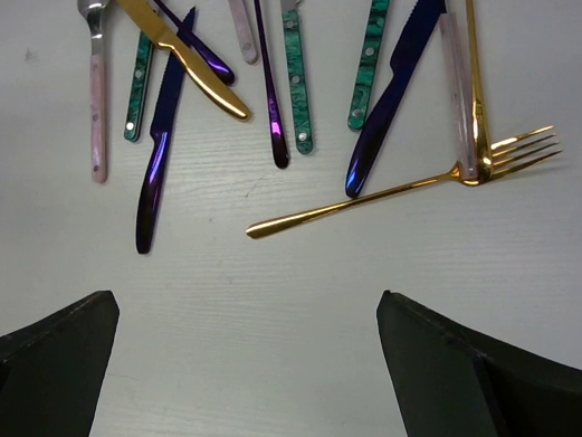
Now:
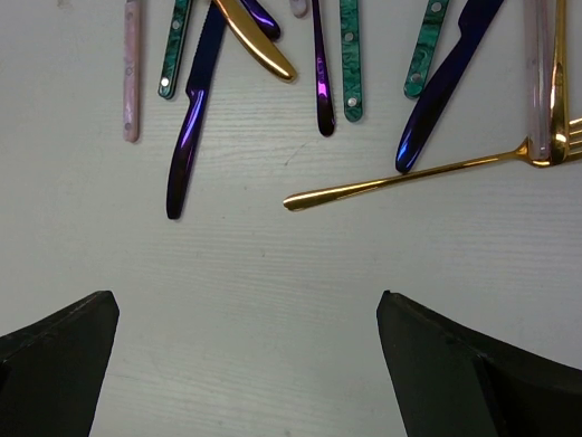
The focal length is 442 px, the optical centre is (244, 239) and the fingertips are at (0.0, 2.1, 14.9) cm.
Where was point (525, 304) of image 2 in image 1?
[472, 310]
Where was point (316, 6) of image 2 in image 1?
[265, 53]
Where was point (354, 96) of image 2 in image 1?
[304, 131]
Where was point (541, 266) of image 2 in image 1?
[481, 274]
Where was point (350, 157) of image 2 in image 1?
[304, 186]
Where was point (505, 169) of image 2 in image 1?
[441, 190]
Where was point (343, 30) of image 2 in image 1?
[290, 74]
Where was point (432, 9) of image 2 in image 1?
[366, 53]
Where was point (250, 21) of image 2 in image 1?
[207, 69]
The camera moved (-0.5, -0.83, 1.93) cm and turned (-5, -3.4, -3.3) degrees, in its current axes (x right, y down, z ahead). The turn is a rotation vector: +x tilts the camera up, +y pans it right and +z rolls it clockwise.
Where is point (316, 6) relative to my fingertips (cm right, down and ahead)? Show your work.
Match in image 1: (265, 53)
Lens distortion: small
With the camera's turn undone = (265, 53) rotated by (5, 3.4, 3.3) degrees = (305, 7)
Disparity in x = 305 - 316 = -11 px
Pixels from centre = 305 - 244 = 61 px
Depth = (focal length * move right - pixels from centre * move ahead) / disparity = (442 * (-0.5) - 61 * 1.93) / (-11) = (-221 - 117.73) / (-11) = -338.73 / (-11) = 30.8 cm
Right of the camera ~ 5.1 cm
Down from the camera ~ -16.5 cm
From the fingertips = (right, down, depth) - fingertips = (5.1, -16.5, 30.8) - (0.0, 2.1, 14.9) = (5.1, -18.6, 15.9) cm
Between the fingers? no
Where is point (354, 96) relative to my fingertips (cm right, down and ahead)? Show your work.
Match in image 1: (304, 131)
Lens distortion: small
With the camera's turn undone = (304, 131) rotated by (5, 3.4, 3.3) degrees = (340, 92)
Disparity in x = 340 - 354 = -14 px
Pixels from centre = 340 - 244 = 96 px
Depth = (focal length * move right - pixels from centre * move ahead) / disparity = (442 * (-0.5) - 96 * 1.93) / (-14) = (-221 - 185.28) / (-14) = -406.28 / (-14) = 29.0 cm
Right of the camera = (x - centre x) * depth / focal length = (354 - 244) * 29.0 / 442 = 7.2 cm
Down from the camera = (y - centre y) * depth / focal length = (96 - 239) * 29.0 / 442 = -9.4 cm
From the fingertips = (right, down, depth) - fingertips = (7.2, -9.4, 29.0) - (0.0, 2.1, 14.9) = (7.2, -11.5, 14.1) cm
Between the fingers? no
